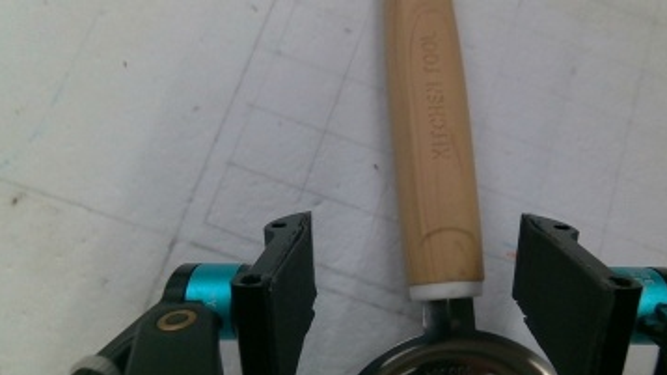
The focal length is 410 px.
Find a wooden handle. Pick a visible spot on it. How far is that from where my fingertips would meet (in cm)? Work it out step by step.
Where the fingertips would meet: pixel (411, 250), depth ≈ 11.4 cm
Wooden handle: pixel (429, 111), depth ≈ 11.0 cm
Forward = object depth − fingertip depth = 11.0 − 11.4 = -0.4 cm
Right of the fingertips ≈ 0.5 cm
Down from the fingertips ≈ -3.8 cm
Distance = √(forward² + right² + down²) = √((-0.4)² + 0.5² + (-3.8)²) = 3.9 cm
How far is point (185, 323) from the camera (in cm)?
6.5
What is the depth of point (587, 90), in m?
0.135
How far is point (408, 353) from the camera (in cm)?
10.9
